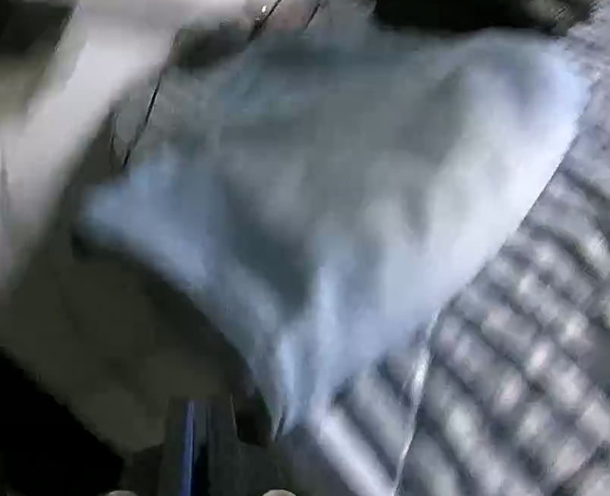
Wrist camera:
Q1. Between the point at (x=264, y=72) and the point at (x=42, y=309), which is further from where the shot was taken? Reply in plain English.
A1. the point at (x=42, y=309)

Q2. the point at (x=252, y=185) further than 52 centimetres from cam
A2. No.

Q3. I want to know how far the point at (x=252, y=185) is from the point at (x=406, y=131). Reply in plain English.
A3. Straight line: 8.6 centimetres.

Q4. Does the camera see the point at (x=87, y=82) at a greater distance than the point at (x=421, y=448)?
A4. Yes.

Q5. In this image, which is closer: the point at (x=406, y=131) or the point at (x=424, y=475)? Reply in plain English.
A5. It's the point at (x=424, y=475).

Q6. how far between the point at (x=424, y=475) and the point at (x=264, y=72)
Reply in plain English.
A6. roughly 32.7 centimetres

